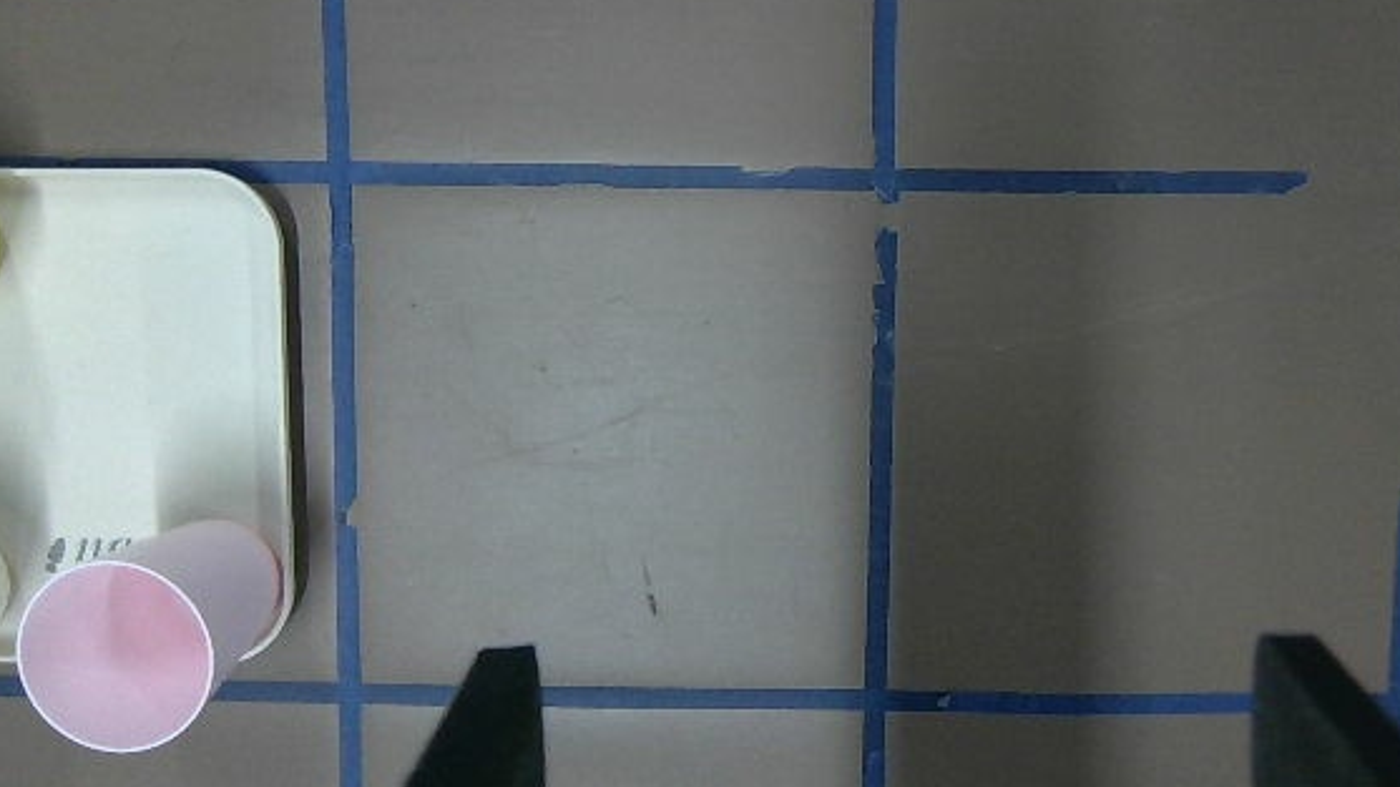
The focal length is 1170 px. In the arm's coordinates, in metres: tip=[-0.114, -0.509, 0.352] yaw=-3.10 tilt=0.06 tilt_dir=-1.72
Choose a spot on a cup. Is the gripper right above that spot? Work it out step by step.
Cup: pixel (136, 632)
Spot straight below the gripper: (826, 334)
Offset right in the image ≈ -0.288 m
Offset up in the image ≈ -0.113 m
Image right, in the arm's axes = (cos(yaw), sin(yaw)) = (cos(-3.10), sin(-3.10)) = (-0.999, -0.042)
Image up, in the arm's axes = (-sin(yaw), cos(yaw)) = (0.042, -0.999)
Move = offset right × image right + offset up × image up = -0.288 × (-0.999, -0.042) + (-0.113) × (0.042, -0.999) = (0.283, 0.125) m
Target = tip + move = (-0.114, -0.509) + (0.283, 0.125) = (0.169, -0.384) m
Length of the move = √(0.283² + 0.125²) = 0.309 m
Lined up (within 0.02 m)? 0.309 ≥ 0.02, so no
